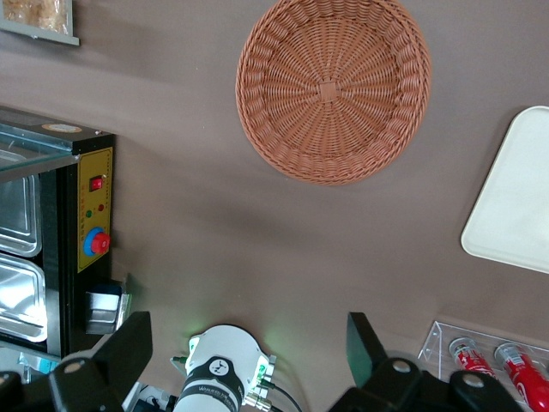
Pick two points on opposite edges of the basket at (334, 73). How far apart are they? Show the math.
Real size ≈ 29.1 cm
Edges: (236, 92), (429, 92)
Size in the image = 429 − 236 = 193 px
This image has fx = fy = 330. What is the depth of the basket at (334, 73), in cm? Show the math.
Distance = focal length × real size ÷ size in the image = 330 × 29.1 ÷ 193 = 49.8 cm
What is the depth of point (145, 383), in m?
0.85
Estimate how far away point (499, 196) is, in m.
0.57
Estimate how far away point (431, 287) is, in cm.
64.4
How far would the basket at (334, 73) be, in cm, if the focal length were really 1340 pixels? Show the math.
Distance = focal length × real size ÷ size in the image = 1340 × 29.1 ÷ 193 = 202.0 cm
